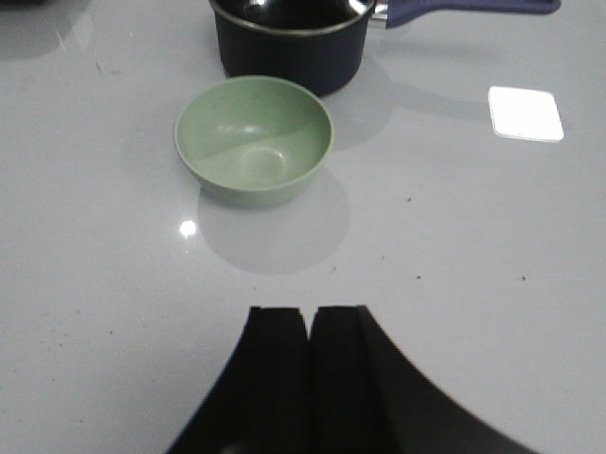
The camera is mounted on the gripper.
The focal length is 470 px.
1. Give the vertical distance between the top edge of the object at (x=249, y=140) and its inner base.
~5 centimeters
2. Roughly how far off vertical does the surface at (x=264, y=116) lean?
~7 degrees
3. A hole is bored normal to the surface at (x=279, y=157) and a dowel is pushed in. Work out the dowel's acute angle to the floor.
~89 degrees
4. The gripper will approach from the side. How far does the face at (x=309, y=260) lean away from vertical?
~90 degrees
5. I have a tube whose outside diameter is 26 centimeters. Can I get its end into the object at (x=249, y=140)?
no
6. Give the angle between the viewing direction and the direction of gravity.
~33 degrees
